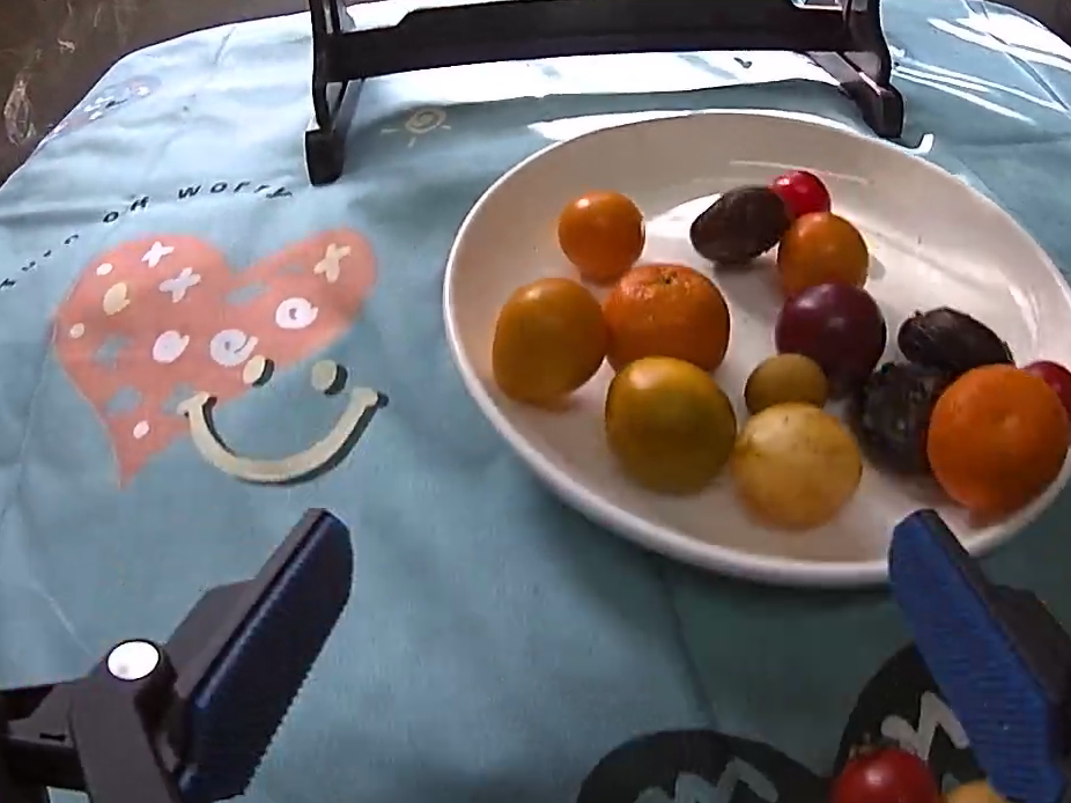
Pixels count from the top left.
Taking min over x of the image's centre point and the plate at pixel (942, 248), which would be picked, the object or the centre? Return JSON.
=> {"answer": "the centre"}
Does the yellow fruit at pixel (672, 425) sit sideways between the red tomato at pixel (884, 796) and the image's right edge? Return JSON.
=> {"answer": "no"}
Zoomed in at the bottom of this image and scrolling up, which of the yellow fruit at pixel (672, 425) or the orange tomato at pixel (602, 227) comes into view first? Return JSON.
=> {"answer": "the yellow fruit"}
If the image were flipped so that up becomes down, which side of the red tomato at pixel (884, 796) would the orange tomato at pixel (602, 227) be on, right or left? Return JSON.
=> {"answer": "left"}
